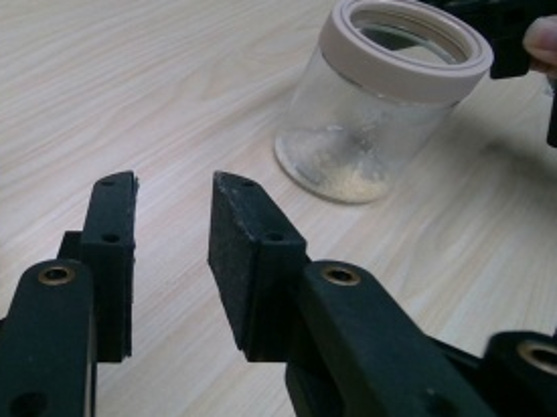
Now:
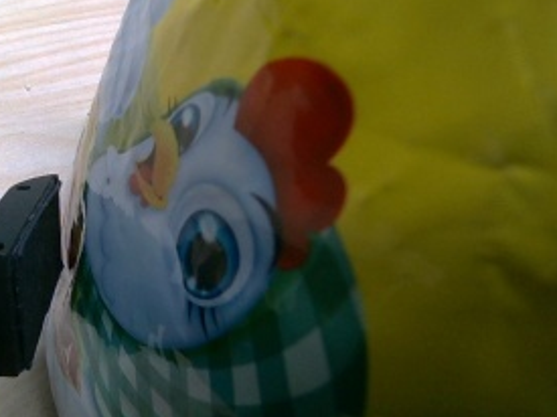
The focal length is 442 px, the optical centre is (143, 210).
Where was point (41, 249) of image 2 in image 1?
on the gripper
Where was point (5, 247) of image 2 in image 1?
on the gripper
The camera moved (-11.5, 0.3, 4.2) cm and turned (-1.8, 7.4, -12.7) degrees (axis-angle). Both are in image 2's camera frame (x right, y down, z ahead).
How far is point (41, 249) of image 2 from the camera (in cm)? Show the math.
Match in image 1: it moves with the camera, so can't triangulate
Estimated depth ≈ 8.4 cm
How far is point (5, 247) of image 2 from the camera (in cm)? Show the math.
Match in image 1: it moves with the camera, so can't triangulate
Estimated depth ≈ 7.3 cm
